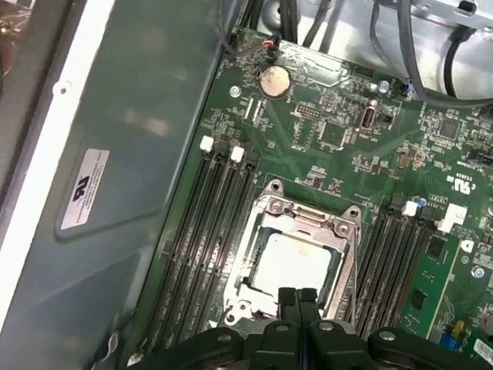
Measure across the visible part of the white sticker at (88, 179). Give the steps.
True size ~ 3.0 cm
Edges: (73, 226), (98, 149)
Size in the image = sqrt((98 - 73)**2 + (226 - 149)**2) = 81 px
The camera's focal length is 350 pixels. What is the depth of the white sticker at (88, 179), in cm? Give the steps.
Depth = focal length * true size / size in the image = 350 * 3.0 / 81 = 13.0 cm
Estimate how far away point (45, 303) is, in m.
0.128
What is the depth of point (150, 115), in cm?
16.3
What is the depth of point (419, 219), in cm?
22.3
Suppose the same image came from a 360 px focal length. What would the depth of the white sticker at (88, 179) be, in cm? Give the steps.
Depth = focal length * true size / size in the image = 360 * 3.0 / 81 = 13.3 cm
